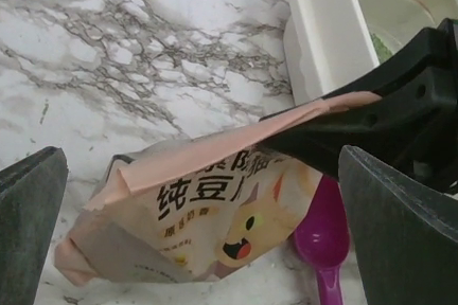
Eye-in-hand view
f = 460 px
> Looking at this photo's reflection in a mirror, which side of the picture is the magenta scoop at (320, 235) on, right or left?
left
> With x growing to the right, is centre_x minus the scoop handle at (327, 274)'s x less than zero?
yes
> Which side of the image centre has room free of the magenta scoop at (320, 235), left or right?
left
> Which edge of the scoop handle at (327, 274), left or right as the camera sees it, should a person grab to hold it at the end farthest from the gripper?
right
